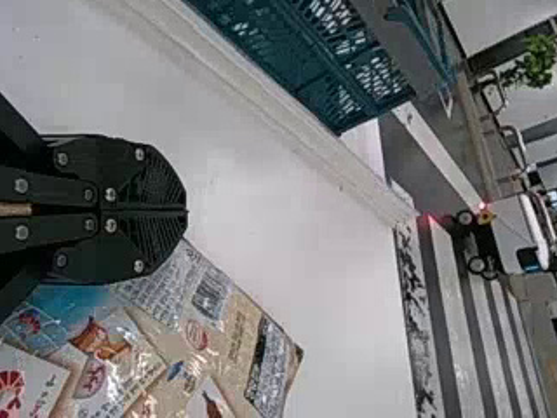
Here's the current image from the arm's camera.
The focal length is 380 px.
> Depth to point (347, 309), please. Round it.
40 centimetres
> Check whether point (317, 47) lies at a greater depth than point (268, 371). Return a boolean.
true
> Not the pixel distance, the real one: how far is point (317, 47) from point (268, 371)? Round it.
30 centimetres
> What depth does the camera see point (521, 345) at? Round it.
473 centimetres
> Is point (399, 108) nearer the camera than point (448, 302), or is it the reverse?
point (448, 302)
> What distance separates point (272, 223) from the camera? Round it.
35 centimetres
